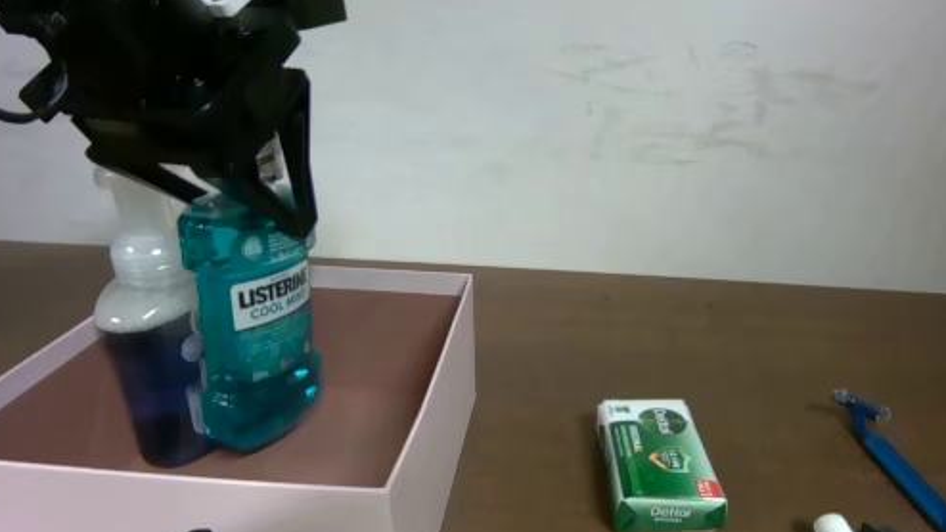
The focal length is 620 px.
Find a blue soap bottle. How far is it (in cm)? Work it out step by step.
Pixel: (246, 261)
Edges: (201, 326), (311, 311)
Span in the image = √((311 - 201)² + (326 - 311)²) = 111 px
Real span ≈ 5.6 cm
Depth = focal length × real span / span in the image = 620 × 5.6 / 111 = 31.3 cm
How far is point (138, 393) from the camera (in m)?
0.333
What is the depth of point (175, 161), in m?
0.252
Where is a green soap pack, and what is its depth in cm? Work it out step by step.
Pixel: (663, 475)
Edges: (607, 468), (709, 462)
Span in the image = √((709 - 607)² + (468 - 462)²) = 102 px
Real span ≈ 5.5 cm
Depth = focal length × real span / span in the image = 620 × 5.5 / 102 = 33.4 cm
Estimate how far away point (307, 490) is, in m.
0.216
